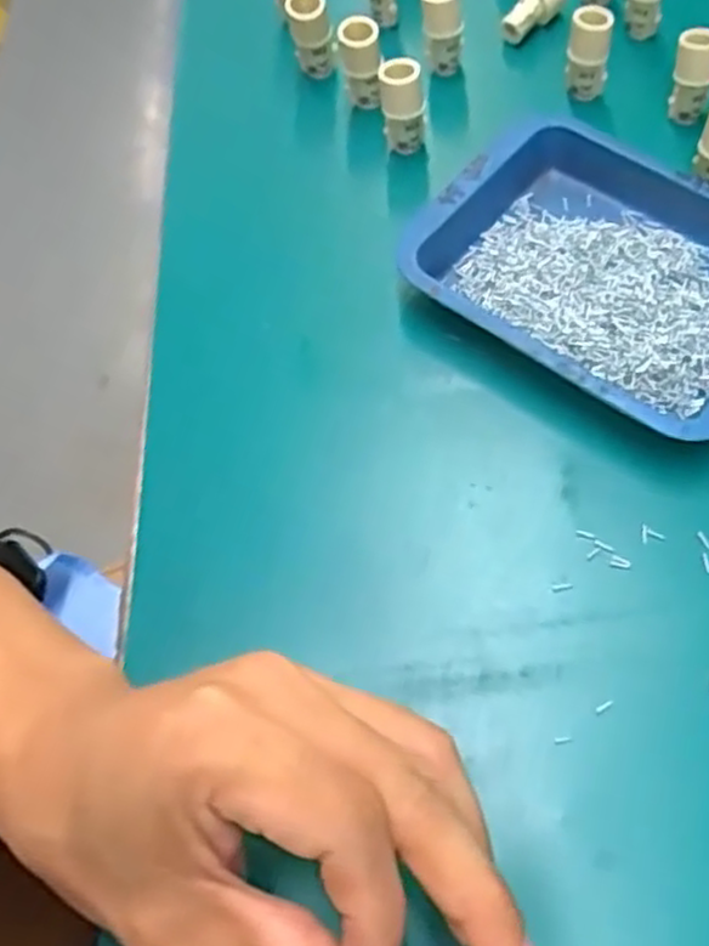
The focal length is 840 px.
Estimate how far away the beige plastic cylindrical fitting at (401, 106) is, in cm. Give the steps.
Opposite edges: (397, 57), (408, 155)
True size ≈ 4.7 cm
Size in pixels = √((408 − 397)² + (155 − 57)²) = 99 px
Distance = focal length × true size / size in pixels = 840 × 4.7 / 99 = 39.9 cm
